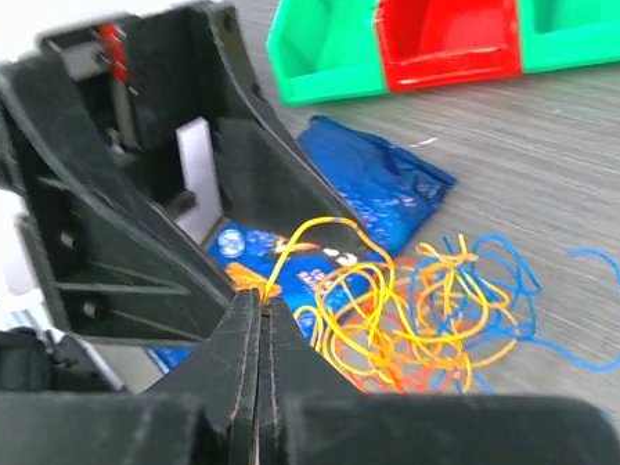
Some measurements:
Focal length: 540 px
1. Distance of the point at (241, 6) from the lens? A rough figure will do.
75cm
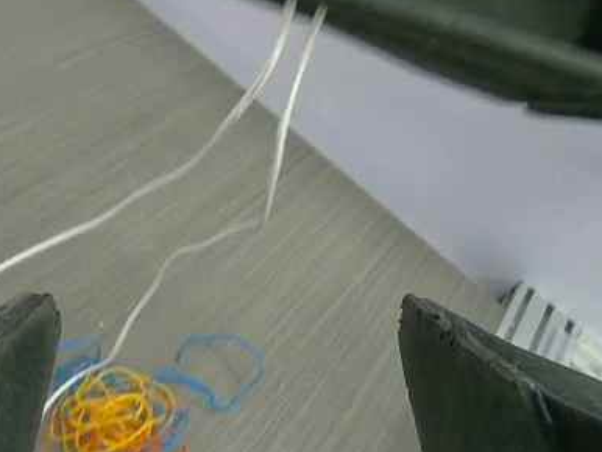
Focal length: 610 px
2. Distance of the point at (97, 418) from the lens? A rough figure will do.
41cm
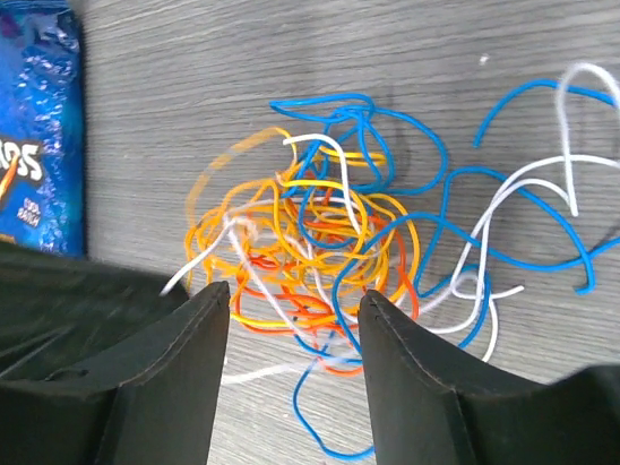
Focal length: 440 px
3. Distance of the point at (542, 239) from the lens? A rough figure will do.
16cm
